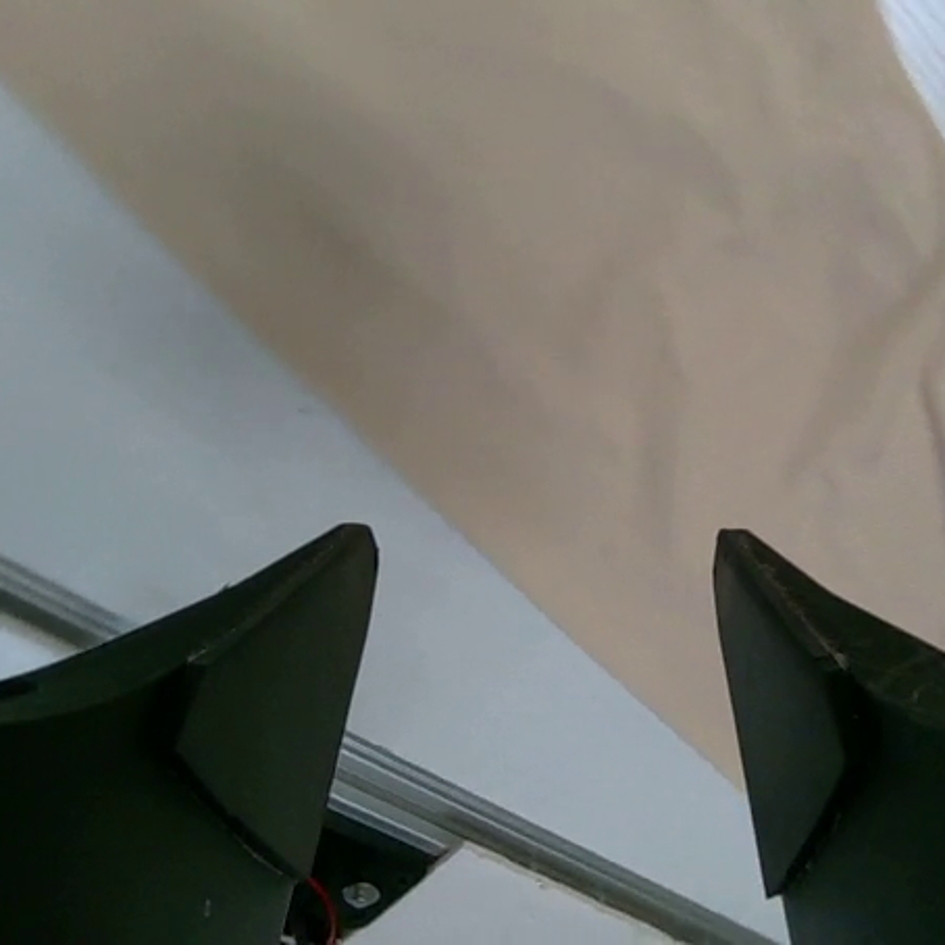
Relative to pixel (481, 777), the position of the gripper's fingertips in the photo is higher.
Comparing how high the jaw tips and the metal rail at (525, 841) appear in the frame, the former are higher.
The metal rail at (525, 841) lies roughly 35.8 centimetres from the fingertips.
